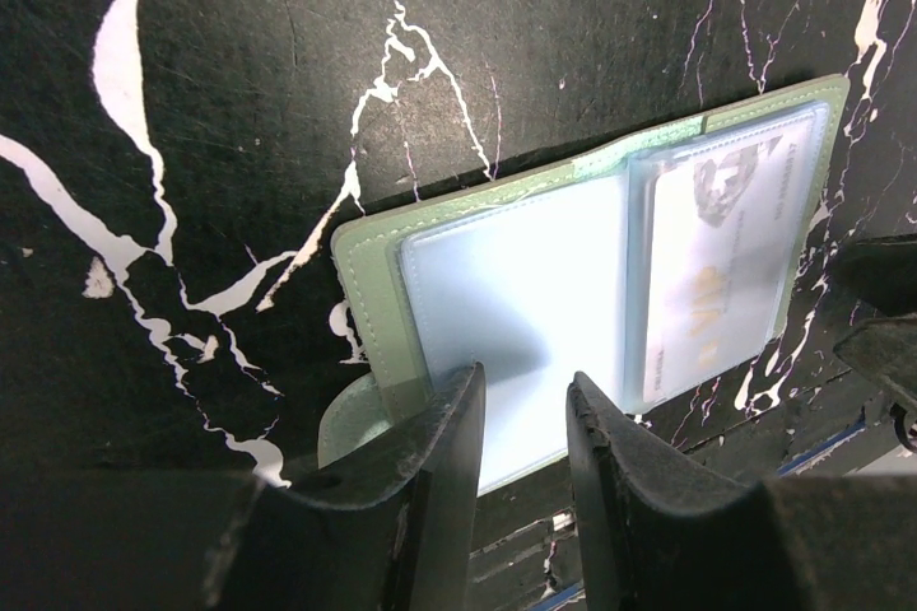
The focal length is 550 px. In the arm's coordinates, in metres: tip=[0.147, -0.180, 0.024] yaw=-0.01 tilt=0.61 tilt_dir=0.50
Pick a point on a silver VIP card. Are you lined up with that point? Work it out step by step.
Silver VIP card: at (725, 185)
Going straight down, the gripper lands at: (510, 364)
Offset right in the picture ≈ 0.068 m
Offset up in the picture ≈ 0.041 m
Picture right, in the arm's axes = (cos(yaw), sin(yaw)) = (cos(-0.01), sin(-0.01)) = (1.000, -0.010)
Picture up, in the arm's axes = (-sin(yaw), cos(yaw)) = (0.010, 1.000)
Move = offset right × picture right + offset up × picture up = 0.068 × (1.000, -0.010) + 0.041 × (0.010, 1.000) = (0.068, 0.040) m
Target = tip + move = (0.147, -0.180) + (0.068, 0.040) = (0.215, -0.140) m
Distance to move = √(0.068² + 0.040²) = 0.079 m
Lined up (within 0.02 m)? 0.079 ≥ 0.02, so no
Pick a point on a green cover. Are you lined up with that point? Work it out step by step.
Green cover: at (366, 241)
Going straight down, the gripper lands at: (510, 364)
Offset right in the picture ≈ -0.032 m
Offset up in the picture ≈ 0.045 m
Picture right, in the arm's axes = (cos(yaw), sin(yaw)) = (cos(-0.01), sin(-0.01)) = (1.000, -0.010)
Picture up, in the arm's axes = (-sin(yaw), cos(yaw)) = (0.010, 1.000)
Move = offset right × picture right + offset up × picture up = -0.032 × (1.000, -0.010) + 0.045 × (0.010, 1.000) = (-0.032, 0.045) m
Target = tip + move = (0.147, -0.180) + (-0.032, 0.045) = (0.115, -0.135) m
Distance to move = √((-0.032)² + 0.045²) = 0.055 m
Lined up (within 0.02 m)? 0.055 ≥ 0.02, so no
